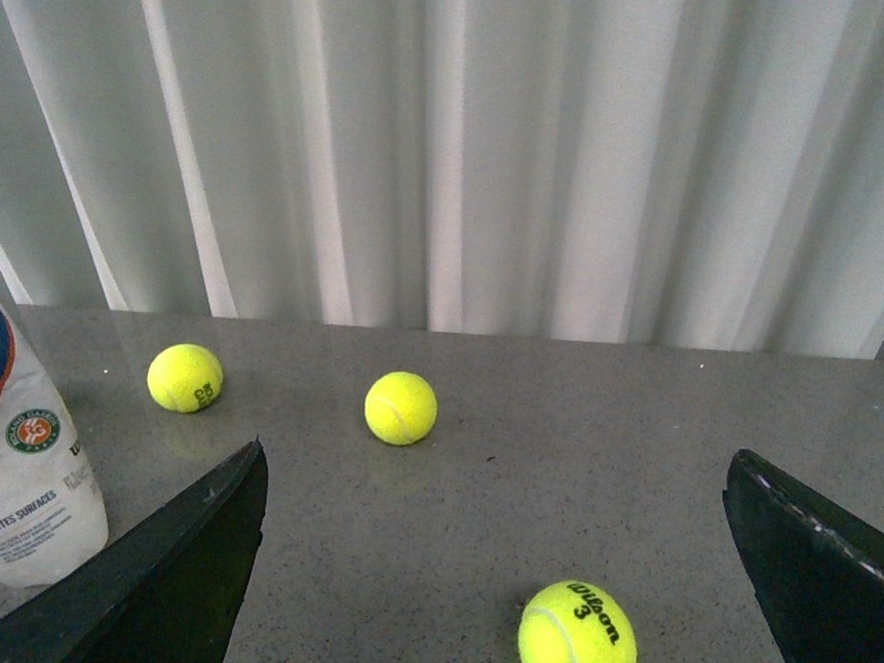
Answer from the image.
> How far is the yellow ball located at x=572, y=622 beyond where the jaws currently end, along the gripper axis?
0.108 metres in the pointing direction.
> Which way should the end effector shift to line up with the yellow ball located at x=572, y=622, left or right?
That's right.
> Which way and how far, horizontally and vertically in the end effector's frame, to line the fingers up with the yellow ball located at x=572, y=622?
It's 0.064 metres to the right and 0.218 metres down in the gripper's frame.
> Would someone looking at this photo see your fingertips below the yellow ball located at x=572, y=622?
No.
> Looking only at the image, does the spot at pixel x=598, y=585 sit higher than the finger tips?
No.
